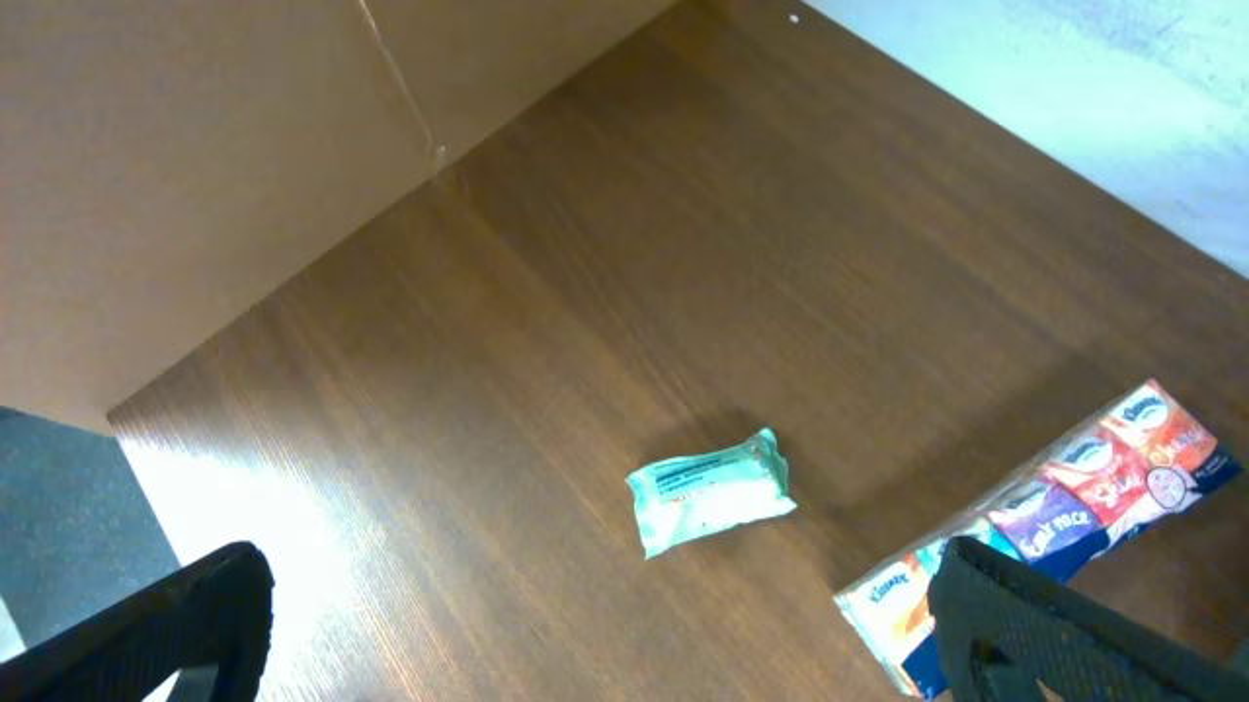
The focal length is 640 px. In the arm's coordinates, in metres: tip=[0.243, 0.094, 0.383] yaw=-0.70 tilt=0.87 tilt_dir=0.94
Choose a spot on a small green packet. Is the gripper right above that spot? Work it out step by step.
Small green packet: at (705, 494)
Where the gripper would land: (670, 619)
Error right in the picture ≈ 0.028 m
Error up in the picture ≈ 0.082 m
Picture right, in the arm's axes = (cos(yaw), sin(yaw)) = (cos(-0.70), sin(-0.70)) = (0.765, -0.644)
Picture up, in the arm's axes = (-sin(yaw), cos(yaw)) = (0.644, 0.765)
Move = error right × picture right + error up × picture up = 0.028 × (0.765, -0.644) + 0.082 × (0.644, 0.765) = (0.074, 0.045) m
New position = tip + move = (0.243, 0.094) + (0.074, 0.045) = (0.317, 0.139) m
Distance to move = √(0.074² + 0.045²) = 0.087 m
Lined up (within 0.02 m)? 0.087 ≥ 0.02, so no
